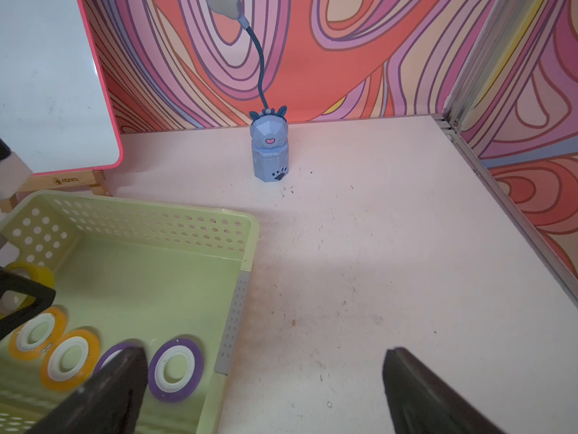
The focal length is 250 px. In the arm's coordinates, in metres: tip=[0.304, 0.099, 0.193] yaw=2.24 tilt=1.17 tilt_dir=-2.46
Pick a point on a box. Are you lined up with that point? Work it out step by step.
Box: pixel (156, 223)
Going straight down, the gripper lands at: (279, 413)
Gap right in the picture ~ -0.151 m
Gap up in the picture ~ 0.175 m
Picture right, in the arm's axes = (cos(yaw), sin(yaw)) = (cos(2.24), sin(2.24)) = (-0.620, 0.784)
Picture up, in the arm's axes = (-sin(yaw), cos(yaw)) = (-0.784, -0.620)
Move = gap right * picture right + gap up * picture up = -0.151 * (-0.620, 0.784) + 0.175 * (-0.784, -0.620) = (-0.044, -0.227) m
Goal = tip + move = (0.304, 0.099) + (-0.044, -0.227) = (0.260, -0.128) m
Length of the move = sqrt((-0.044)**2 + (-0.227)**2) = 0.231 m
Lined up (within 0.02 m)? 0.231 >= 0.02, so no
